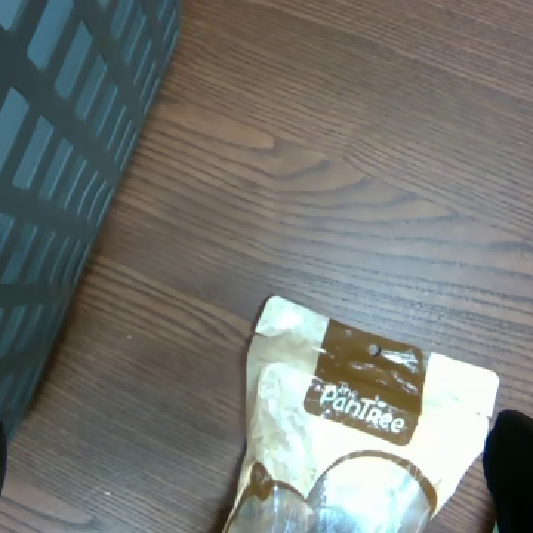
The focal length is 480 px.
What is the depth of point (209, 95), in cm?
33.7
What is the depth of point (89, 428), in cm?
32.5
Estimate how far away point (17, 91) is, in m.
0.16
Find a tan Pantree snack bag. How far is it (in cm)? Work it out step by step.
Location: (369, 421)
Edges: (245, 413), (467, 468)
Apparent span = √((467 − 245)² + (468 − 413)²) = 229 px
True span ≈ 14.3 cm
Depth = focal length × true span ÷ apparent span = 480 × 14.3 ÷ 229 = 30.0 cm
